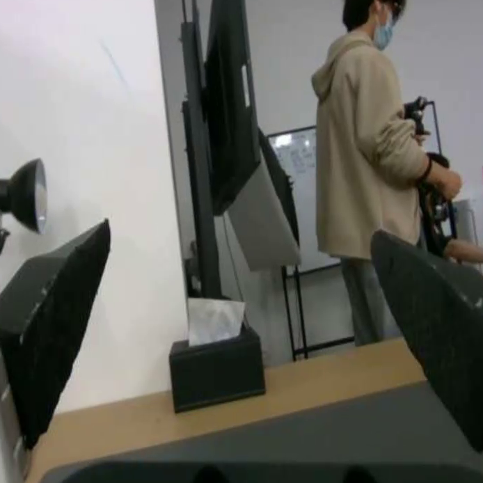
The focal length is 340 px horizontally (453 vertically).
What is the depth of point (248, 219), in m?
2.03
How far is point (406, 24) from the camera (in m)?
3.21
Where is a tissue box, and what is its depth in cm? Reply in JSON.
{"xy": [221, 371], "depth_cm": 71.1}
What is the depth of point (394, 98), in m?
1.21
